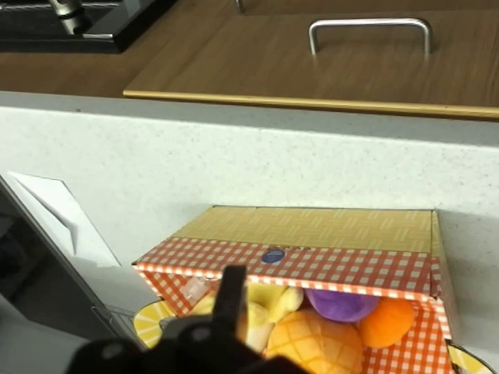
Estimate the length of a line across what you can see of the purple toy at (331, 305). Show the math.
True size ~ 5.2 cm
Endpoints: (309, 303), (372, 311)
Size in the image = sqrt((372 - 309)**2 + (311 - 303)**2) = 64 px
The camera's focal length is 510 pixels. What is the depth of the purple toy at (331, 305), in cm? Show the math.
Distance from the camera = focal length * true size / size in the image = 510 * 5.2 / 64 = 41.4 cm
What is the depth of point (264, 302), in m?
0.42
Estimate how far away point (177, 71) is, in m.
0.49
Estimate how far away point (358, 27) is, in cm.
48.9
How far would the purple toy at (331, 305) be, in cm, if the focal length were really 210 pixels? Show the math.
Distance from the camera = focal length * true size / size in the image = 210 * 5.2 / 64 = 17.1 cm
